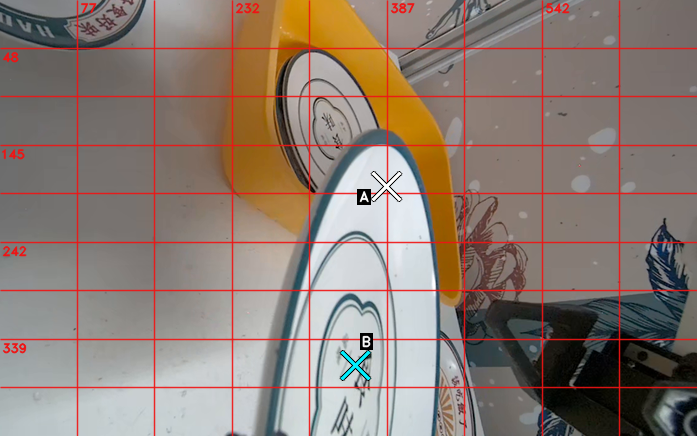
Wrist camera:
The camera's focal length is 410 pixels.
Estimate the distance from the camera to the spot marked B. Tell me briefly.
I'd say 16.7 cm.
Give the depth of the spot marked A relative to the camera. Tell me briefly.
Close to 17.8 cm.
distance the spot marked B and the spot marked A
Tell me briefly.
approx 6.8 cm
